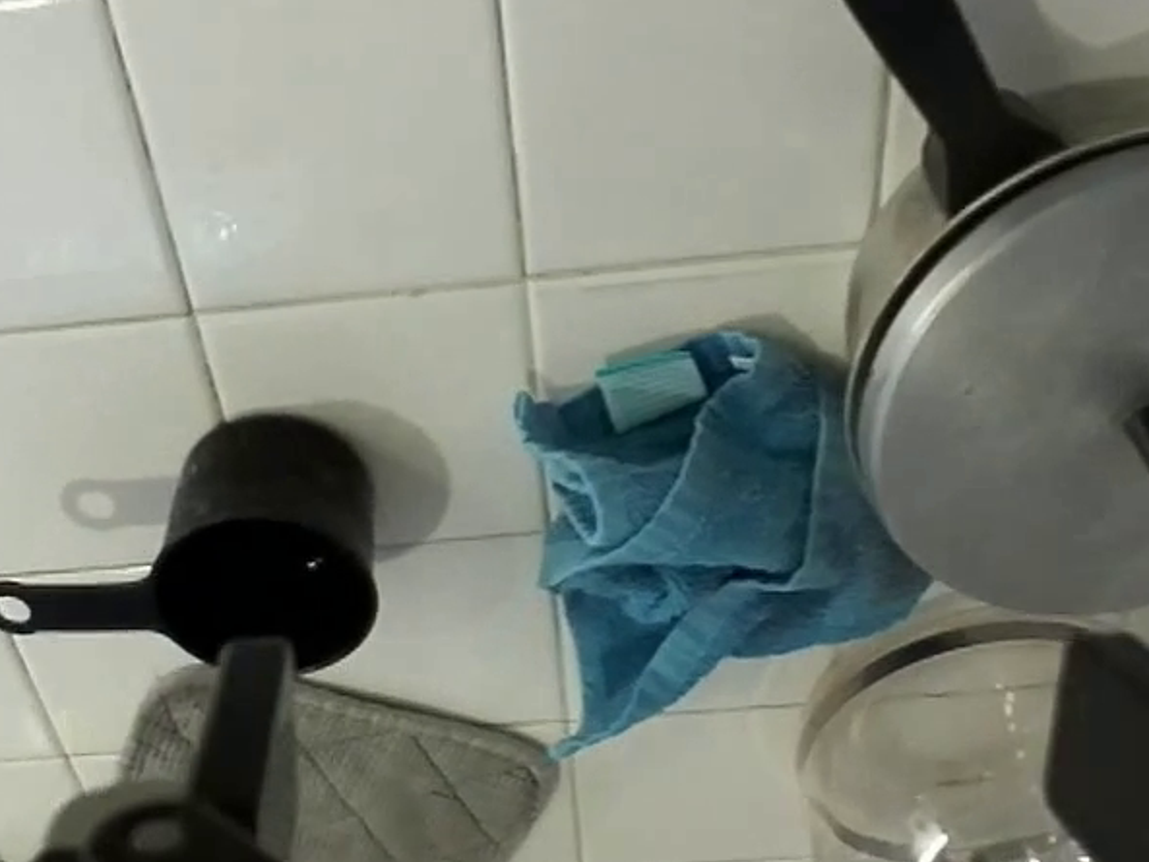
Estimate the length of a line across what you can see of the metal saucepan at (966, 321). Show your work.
Actual span ≈ 13.0 cm
Endpoints: (864, 478), (1123, 82)
Apparent span = √((1123 − 864)² + (478 − 82)²) = 473 px
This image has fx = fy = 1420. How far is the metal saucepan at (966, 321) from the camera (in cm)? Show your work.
Depth = focal length × actual span ÷ apparent span = 1420 × 13.0 ÷ 473 = 39.0 cm
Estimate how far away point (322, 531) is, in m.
0.451
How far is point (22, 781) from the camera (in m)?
0.645
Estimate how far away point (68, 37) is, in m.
0.410
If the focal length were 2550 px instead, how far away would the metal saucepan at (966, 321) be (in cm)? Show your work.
Depth = focal length × actual span ÷ apparent span = 2550 × 13.0 ÷ 473 = 70.1 cm
